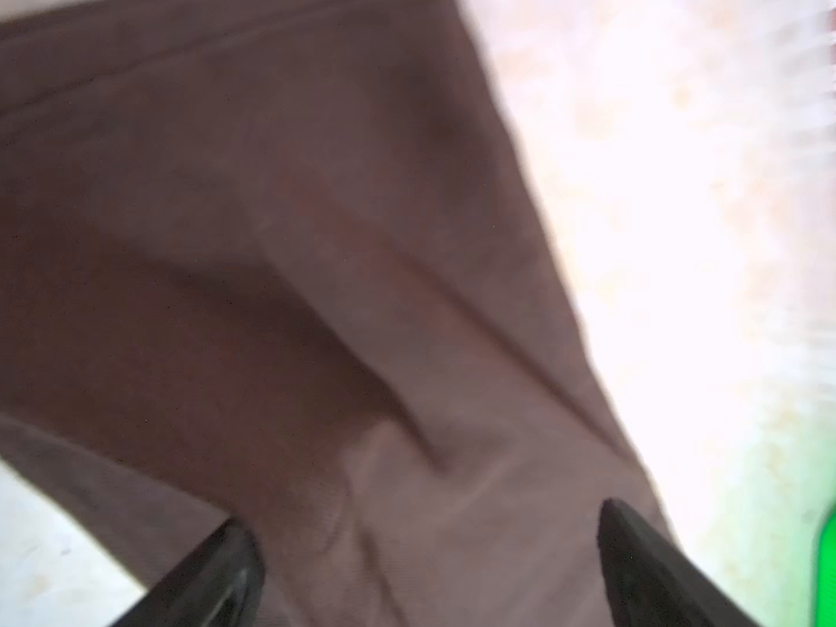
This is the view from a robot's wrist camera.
* **in-plane offset from the tool axis to the brown cloth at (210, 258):** 3.1 inches to the left, 1.5 inches up
* **the brown cloth forward distance from tips along the gripper's pointing direction:** 2.7 inches
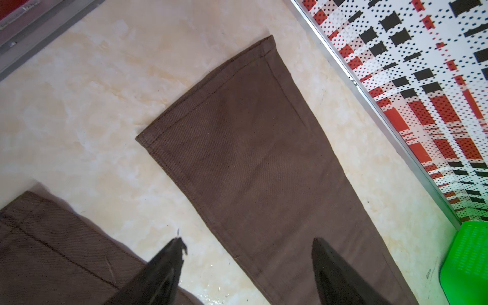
* **the brown cloth at (238, 142) forward distance from tips along the gripper's pointing direction:** 5.8 inches
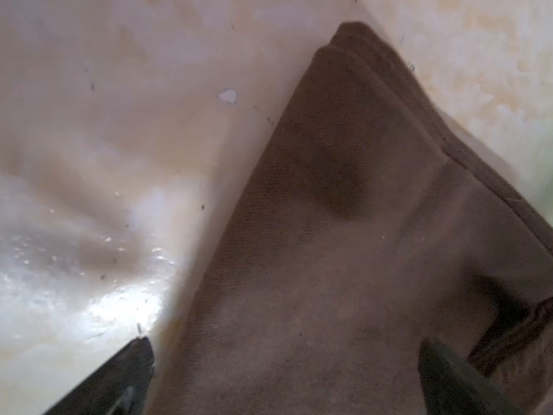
* **the brown fabric at (383, 244) forward distance from tips along the gripper's pointing direction:** 2.3 inches
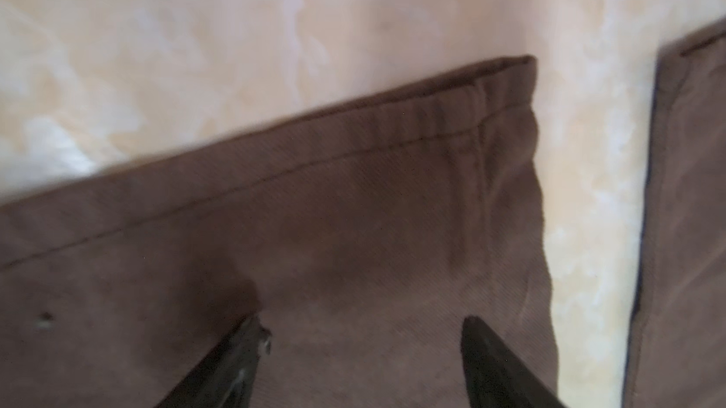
* **the brown cloth at (357, 222) forward distance from tips along the gripper's pointing direction:** 0.8 inches
